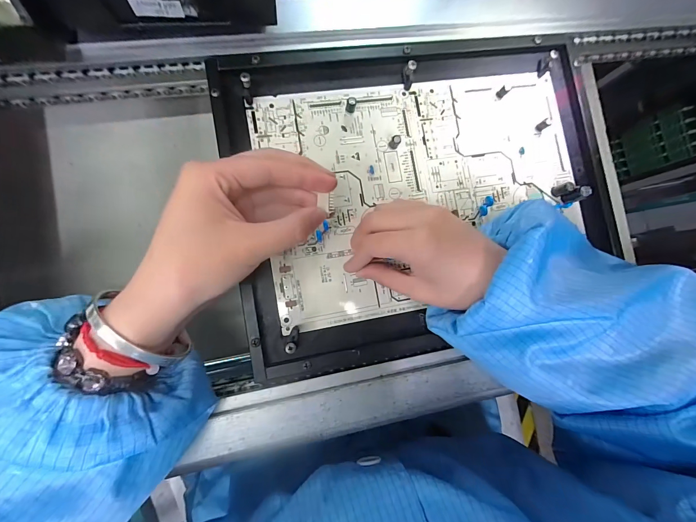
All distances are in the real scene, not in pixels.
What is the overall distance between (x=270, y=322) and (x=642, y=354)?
0.864ft

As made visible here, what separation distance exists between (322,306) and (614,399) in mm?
206

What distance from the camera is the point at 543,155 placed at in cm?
29.7

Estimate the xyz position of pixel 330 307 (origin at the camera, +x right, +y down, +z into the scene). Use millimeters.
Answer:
(-14, 38, 259)

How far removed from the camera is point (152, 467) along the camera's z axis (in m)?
0.186

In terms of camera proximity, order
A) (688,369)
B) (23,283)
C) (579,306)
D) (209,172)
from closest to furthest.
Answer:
(209,172), (579,306), (688,369), (23,283)

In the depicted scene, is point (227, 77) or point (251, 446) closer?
point (251, 446)

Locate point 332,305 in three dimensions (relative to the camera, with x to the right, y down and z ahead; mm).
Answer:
(-13, 37, 259)

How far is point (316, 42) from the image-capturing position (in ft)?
0.925

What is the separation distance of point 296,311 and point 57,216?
291 mm

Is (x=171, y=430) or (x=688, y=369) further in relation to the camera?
(x=688, y=369)

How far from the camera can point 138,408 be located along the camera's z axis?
16.9cm

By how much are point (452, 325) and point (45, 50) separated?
1.050ft

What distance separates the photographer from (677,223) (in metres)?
1.146

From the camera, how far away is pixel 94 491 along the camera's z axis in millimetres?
163

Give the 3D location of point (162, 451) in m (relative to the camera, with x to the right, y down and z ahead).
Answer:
(-0.112, 0.115, 0.191)

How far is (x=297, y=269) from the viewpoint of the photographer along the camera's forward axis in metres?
0.257

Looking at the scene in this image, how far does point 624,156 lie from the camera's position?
860mm

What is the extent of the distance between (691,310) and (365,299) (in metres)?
0.234

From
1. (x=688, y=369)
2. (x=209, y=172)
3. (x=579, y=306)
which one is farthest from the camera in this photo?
(x=688, y=369)

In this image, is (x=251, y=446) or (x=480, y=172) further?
(x=480, y=172)

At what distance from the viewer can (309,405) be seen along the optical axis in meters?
0.240

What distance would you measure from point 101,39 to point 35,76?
0.198ft
